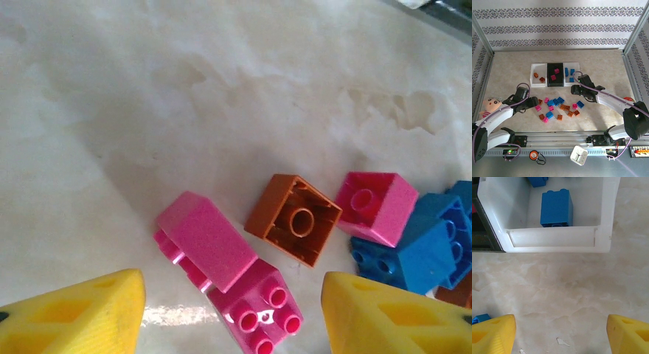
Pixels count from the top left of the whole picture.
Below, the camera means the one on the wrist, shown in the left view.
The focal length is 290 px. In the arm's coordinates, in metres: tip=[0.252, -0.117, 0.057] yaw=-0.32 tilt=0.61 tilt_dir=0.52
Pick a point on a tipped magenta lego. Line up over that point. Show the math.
Tipped magenta lego: at (208, 242)
Spot straight below the gripper: (219, 273)
Offset right in the image ≈ -0.004 m
Offset up in the image ≈ 0.012 m
Image right, in the arm's axes = (cos(yaw), sin(yaw)) = (cos(-0.32), sin(-0.32)) = (0.949, -0.315)
Image up, in the arm's axes = (-sin(yaw), cos(yaw)) = (0.315, 0.949)
Move = offset right * image right + offset up * image up = -0.004 * (0.949, -0.315) + 0.012 * (0.315, 0.949) = (0.000, 0.013) m
Target = tip + move = (0.252, -0.117) + (0.000, 0.013) = (0.252, -0.104) m
Length of the move = sqrt(0.000^2 + 0.013^2) = 0.013 m
Already lined up (within 0.02 m)? 0.013 < 0.02, so yes
